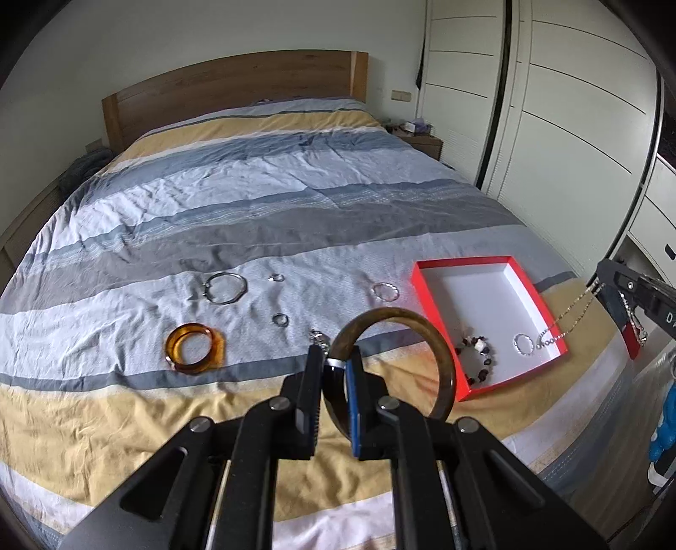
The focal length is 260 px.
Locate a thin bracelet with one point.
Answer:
(385, 292)

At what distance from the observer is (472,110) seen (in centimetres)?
117.6

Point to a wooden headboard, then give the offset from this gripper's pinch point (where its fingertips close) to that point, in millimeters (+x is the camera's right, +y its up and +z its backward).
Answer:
(228, 93), offset (-670, 1249, -1083)

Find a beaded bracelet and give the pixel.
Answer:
[478, 358]

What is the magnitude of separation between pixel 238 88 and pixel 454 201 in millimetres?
1508

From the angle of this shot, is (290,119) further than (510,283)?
Yes

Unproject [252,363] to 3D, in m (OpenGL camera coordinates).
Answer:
(-0.098, -0.094, -0.291)

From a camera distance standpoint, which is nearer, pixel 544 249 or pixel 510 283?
pixel 510 283

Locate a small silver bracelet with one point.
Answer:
(524, 343)

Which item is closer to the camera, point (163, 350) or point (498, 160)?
point (163, 350)

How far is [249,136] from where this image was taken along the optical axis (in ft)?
3.369

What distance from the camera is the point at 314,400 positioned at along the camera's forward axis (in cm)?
7.8

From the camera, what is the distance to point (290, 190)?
0.609 meters

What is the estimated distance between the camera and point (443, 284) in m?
0.387

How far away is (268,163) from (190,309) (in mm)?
597

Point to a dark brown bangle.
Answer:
(437, 347)

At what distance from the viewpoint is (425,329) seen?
5.36 inches

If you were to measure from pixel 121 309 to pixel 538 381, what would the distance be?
649 mm

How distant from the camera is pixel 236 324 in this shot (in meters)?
0.329

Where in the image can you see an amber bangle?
[192, 348]

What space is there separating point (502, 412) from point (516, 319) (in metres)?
0.168

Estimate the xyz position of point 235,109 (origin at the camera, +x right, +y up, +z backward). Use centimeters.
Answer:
(-55.7, 98.8, -114.1)

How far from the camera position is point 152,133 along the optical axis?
999 mm
